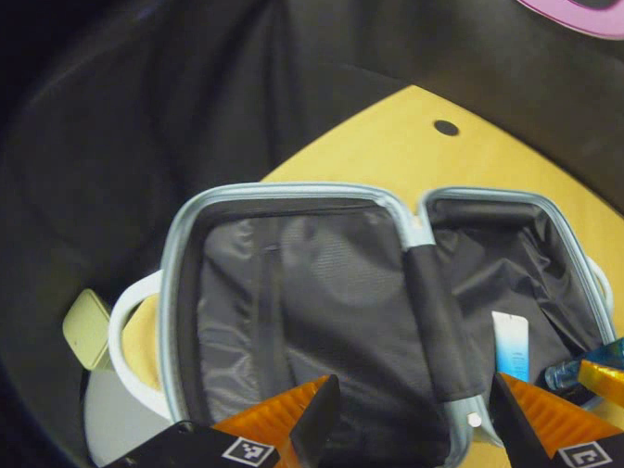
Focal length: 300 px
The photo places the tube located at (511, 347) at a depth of 24.0cm.
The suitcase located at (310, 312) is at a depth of 23.4cm.
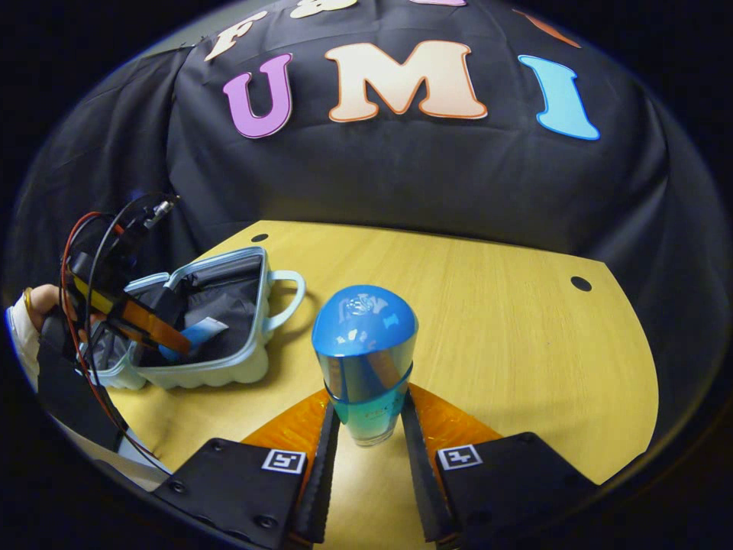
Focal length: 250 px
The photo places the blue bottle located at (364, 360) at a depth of 7.2cm.
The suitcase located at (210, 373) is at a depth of 23.9cm.
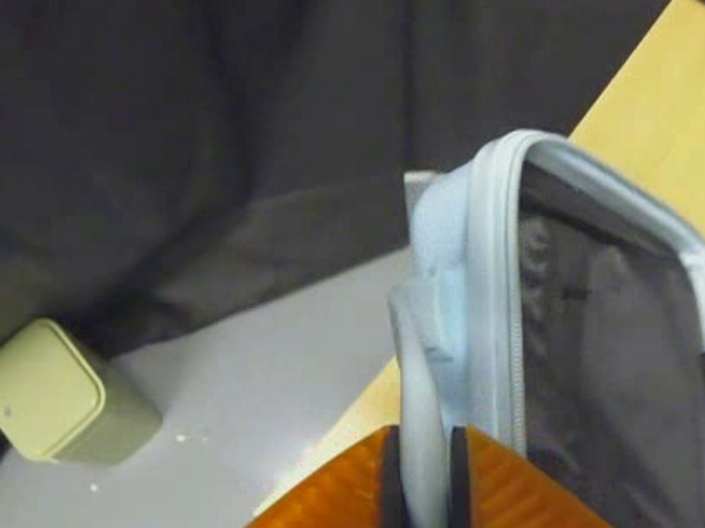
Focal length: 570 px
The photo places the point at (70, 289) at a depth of 72.0cm.
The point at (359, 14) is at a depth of 68.0cm.
